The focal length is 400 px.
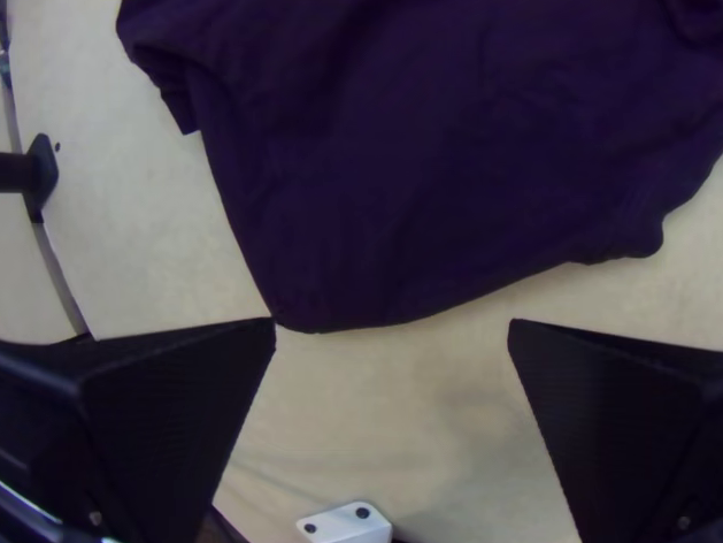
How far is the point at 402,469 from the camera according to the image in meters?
0.19

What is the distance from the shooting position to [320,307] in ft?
0.52

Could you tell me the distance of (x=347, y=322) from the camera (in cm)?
15.9

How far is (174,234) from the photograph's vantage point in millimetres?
191

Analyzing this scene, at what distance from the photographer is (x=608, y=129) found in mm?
130

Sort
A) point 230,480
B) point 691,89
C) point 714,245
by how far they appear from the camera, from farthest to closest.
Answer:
point 230,480
point 714,245
point 691,89

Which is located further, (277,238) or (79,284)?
(79,284)

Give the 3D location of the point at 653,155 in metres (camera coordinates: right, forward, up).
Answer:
(0.120, 0.125, 0.045)

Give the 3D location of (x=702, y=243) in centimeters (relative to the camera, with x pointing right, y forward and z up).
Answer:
(16.5, 13.9, 0.8)

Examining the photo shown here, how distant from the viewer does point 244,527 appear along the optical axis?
0.22m

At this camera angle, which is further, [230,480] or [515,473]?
[230,480]

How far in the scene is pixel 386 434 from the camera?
184 millimetres

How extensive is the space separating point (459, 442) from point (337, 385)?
66 mm

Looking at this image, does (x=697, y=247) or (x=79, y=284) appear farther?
(x=79, y=284)

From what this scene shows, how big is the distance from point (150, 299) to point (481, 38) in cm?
21.1

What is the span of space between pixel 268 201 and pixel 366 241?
45 mm

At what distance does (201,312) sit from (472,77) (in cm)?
17.0

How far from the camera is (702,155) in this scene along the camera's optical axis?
0.388 ft

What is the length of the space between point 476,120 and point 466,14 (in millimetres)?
46

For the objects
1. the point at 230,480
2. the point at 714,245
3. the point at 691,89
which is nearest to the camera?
the point at 691,89

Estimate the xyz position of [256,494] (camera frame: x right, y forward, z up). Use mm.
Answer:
(-66, 209, -137)

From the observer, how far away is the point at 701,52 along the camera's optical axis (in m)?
0.11
